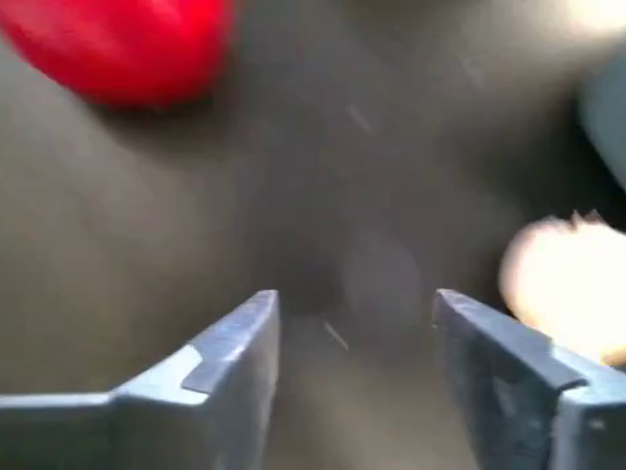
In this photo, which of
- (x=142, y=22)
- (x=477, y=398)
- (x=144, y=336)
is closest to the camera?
(x=477, y=398)

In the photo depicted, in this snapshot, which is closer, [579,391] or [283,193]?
[579,391]

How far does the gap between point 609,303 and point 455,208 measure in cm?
6.2

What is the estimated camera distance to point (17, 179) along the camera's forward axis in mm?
149

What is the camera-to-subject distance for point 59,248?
0.15 metres

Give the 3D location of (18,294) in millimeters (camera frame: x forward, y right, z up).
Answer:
(145, -100, -20)

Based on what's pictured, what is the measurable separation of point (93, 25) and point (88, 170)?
57 mm

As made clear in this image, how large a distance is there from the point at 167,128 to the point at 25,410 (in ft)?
0.45

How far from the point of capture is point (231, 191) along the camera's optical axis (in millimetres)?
158

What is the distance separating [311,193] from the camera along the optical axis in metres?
0.16

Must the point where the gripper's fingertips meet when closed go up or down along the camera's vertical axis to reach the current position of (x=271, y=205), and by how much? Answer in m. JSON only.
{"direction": "up", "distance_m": 0.030}

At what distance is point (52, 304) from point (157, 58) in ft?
0.30

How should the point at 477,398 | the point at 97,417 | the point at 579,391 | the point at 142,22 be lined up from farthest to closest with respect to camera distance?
the point at 142,22, the point at 477,398, the point at 579,391, the point at 97,417

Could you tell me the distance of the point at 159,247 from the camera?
0.500ft

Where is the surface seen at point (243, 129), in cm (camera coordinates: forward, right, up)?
(16.0, -2.6, 4.0)

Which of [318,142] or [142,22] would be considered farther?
[318,142]

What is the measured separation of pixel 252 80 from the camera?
0.16m

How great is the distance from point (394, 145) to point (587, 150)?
8.6cm

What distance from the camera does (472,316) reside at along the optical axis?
0.09 metres

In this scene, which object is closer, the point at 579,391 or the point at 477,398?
the point at 579,391

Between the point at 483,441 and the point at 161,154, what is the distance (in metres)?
0.14

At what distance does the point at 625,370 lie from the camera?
0.560 ft

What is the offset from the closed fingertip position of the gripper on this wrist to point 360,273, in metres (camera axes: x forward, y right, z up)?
(0.052, 0.005, 0.004)

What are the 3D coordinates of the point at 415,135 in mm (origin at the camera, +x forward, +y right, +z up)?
(168, 41, 40)

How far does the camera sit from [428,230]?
0.17 metres

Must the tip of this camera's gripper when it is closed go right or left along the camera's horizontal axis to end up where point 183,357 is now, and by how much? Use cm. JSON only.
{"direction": "left", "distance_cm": 3.5}

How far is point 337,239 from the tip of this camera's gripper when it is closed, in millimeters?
55
